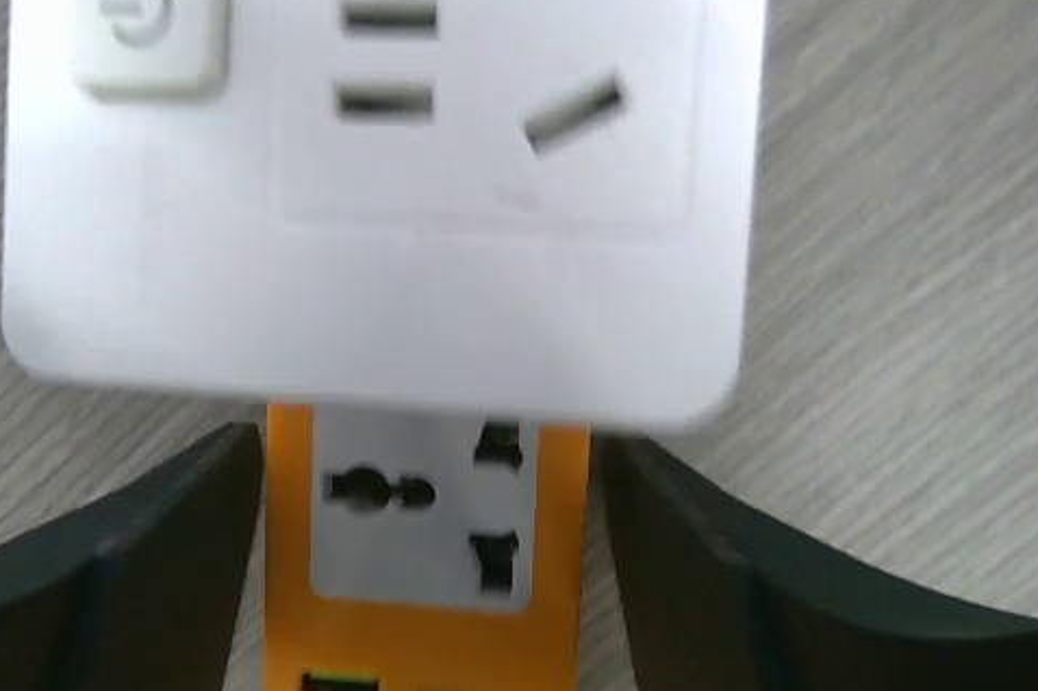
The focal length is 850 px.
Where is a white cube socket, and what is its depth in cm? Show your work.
Position in the image: (381, 129)
Edge pixels: (10, 107), (754, 130)
Size in the image = √((754 − 10)² + (130 − 107)²) = 744 px
Physical size ≈ 8.1 cm
Distance = focal length × physical size ÷ size in the image = 850 × 8.1 ÷ 744 = 9.3 cm
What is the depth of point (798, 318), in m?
0.147
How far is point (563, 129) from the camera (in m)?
0.086
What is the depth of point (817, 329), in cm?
14.7
